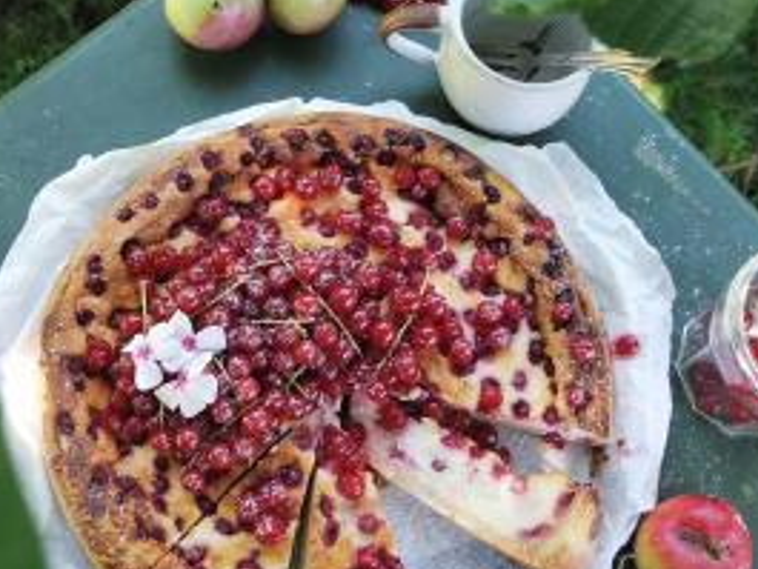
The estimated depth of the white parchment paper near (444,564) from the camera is 41.8in.
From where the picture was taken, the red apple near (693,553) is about 40.5in away.
